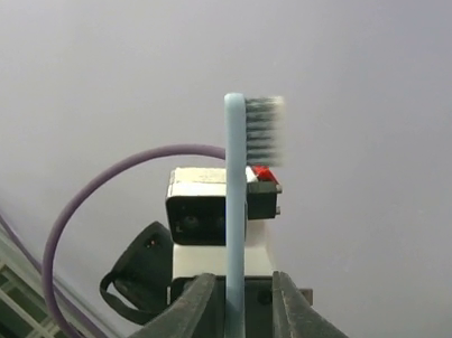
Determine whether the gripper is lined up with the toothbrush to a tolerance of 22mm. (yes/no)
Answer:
No
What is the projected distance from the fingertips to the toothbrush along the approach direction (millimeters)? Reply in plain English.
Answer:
Approximately 39mm.
